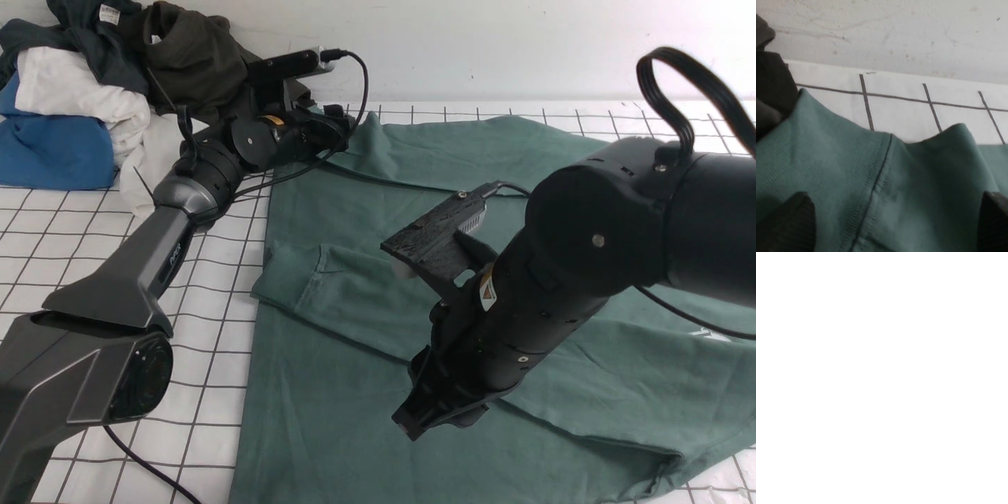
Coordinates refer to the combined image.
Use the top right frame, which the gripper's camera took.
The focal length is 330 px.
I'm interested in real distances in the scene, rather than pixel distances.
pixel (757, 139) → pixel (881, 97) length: 4.3 inches.
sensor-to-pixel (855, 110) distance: 7.9 inches.
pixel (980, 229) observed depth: 4.7 inches.
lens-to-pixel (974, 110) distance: 9.6 inches.
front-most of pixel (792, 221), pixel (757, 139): Pixel (792, 221).
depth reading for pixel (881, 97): 8.5 inches.
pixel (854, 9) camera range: 7.7 inches.
